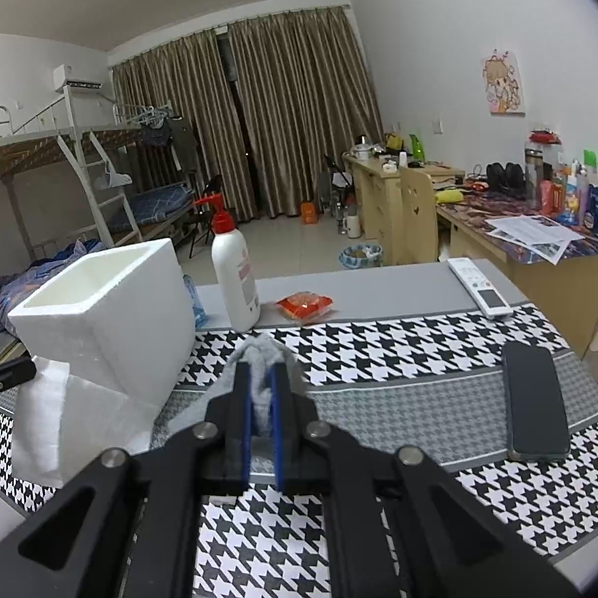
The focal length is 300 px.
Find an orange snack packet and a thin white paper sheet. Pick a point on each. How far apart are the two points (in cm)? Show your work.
Orange snack packet: pixel (303, 305), depth: about 43.7 cm
Thin white paper sheet: pixel (52, 416), depth: about 18.3 cm
Difference in the image plane: about 24.1 cm
Depth difference = 43.7 - 18.3 = 25.4 cm
Total distance = sqrt(difference in the image plane^2 + depth difference^2) = sqrt(24.1^2 + 25.4^2) = 35.0 cm
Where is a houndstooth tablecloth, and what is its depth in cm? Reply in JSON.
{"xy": [407, 342], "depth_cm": 35.1}
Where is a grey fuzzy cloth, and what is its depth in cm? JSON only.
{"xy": [259, 351], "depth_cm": 13.1}
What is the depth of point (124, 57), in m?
2.96
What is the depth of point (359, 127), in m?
3.18
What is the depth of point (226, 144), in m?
3.52
